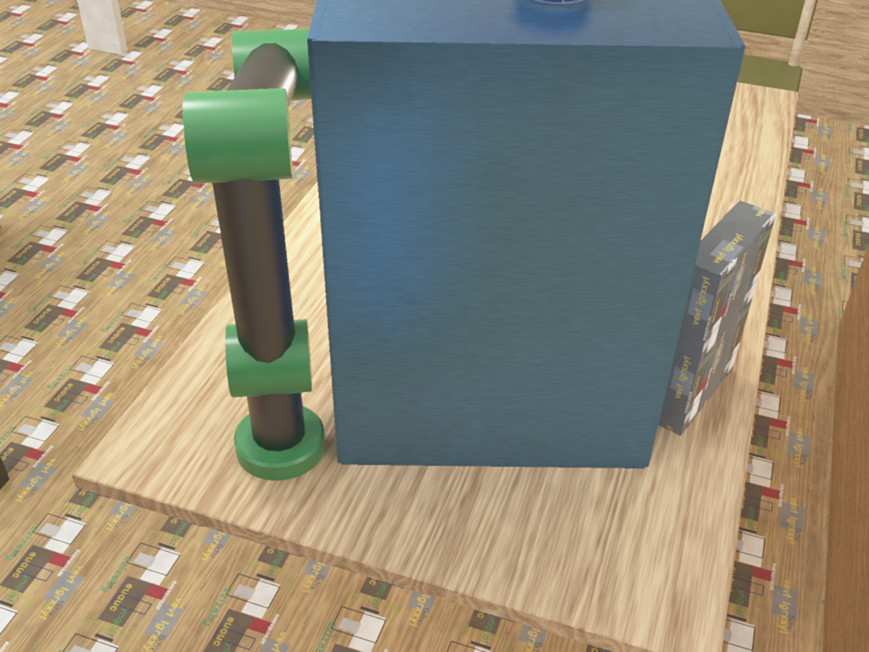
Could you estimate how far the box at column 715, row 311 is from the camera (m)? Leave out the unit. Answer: 1.33
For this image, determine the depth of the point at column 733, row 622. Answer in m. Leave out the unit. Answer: 1.98
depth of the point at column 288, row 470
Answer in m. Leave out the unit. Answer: 1.37
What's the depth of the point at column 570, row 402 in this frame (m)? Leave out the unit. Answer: 1.33
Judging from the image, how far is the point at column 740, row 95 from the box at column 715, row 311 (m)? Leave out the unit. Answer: 1.17
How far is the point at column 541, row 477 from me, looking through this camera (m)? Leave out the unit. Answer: 1.40
